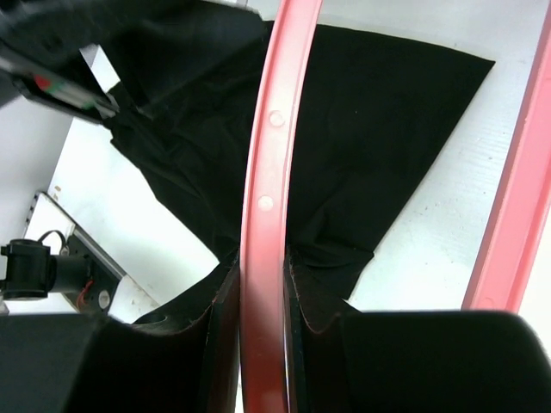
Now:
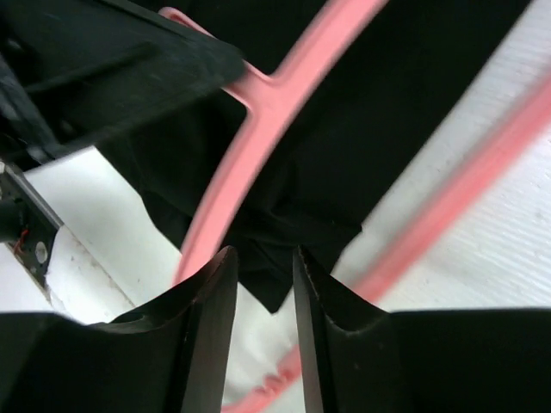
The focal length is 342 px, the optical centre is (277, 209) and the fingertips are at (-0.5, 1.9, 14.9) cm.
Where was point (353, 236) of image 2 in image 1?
[369, 259]
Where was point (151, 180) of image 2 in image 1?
[224, 225]
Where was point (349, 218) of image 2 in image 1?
[365, 246]
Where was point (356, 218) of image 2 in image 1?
[370, 246]
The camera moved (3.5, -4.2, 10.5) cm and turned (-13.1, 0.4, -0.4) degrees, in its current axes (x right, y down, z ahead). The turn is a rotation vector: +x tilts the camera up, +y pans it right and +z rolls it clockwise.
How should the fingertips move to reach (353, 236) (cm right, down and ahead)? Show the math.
Match in image 1: (369, 259)
Lens distortion: small
Without the rotation = (369, 259) rotated by (13.1, -0.4, 0.4) degrees = (366, 181)
Disparity in y = 181 − 236 = -55 px
Pixels from centre = 181 − 209 = -28 px
Depth = (focal length × move down − pixels from centre × move ahead) / disparity = (342 × (-4.2) − (-28) × 10.5) / (-55) = (-1436.4 − (-294)) / (-55) = -1142.4 / (-55) = 20.8 cm
Right of the camera = (x − centre x) × depth / focal length = (353 − 277) × 20.8 / 342 = 4.6 cm
Down from the camera = (y − centre y) × depth / focal length = (236 − 209) × 20.8 / 342 = 1.6 cm
Offset = (right, down, depth) − fingertips = (4.6, 1.6, 20.8) − (-0.5, 1.9, 14.9) = (5.1, -0.3, 5.9) cm
If I closed now, would that point be between the fingertips? no
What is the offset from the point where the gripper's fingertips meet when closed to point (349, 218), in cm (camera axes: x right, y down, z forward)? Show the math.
Match in image 1: (365, 246)
Lens distortion: small
Without the rotation = (365, 246) rotated by (13.1, -0.4, 0.4) degrees = (363, 168)
Disparity in y = 168 − 218 = -50 px
Pixels from centre = 168 − 209 = -41 px
Depth = (focal length × move down − pixels from centre × move ahead) / disparity = (342 × (-4.2) − (-41) × 10.5) / (-50) = (-1436.4 − (-430.5)) / (-50) = -1005.9 / (-50) = 20.1 cm
Right of the camera = (x − centre x) × depth / focal length = (349 − 277) × 20.1 / 342 = 4.2 cm
Down from the camera = (y − centre y) × depth / focal length = (218 − 209) × 20.1 / 342 = 0.5 cm
Offset = (right, down, depth) − fingertips = (4.2, 0.5, 20.1) − (-0.5, 1.9, 14.9) = (4.7, -1.4, 5.2) cm
If I closed now, would that point be between the fingertips? no
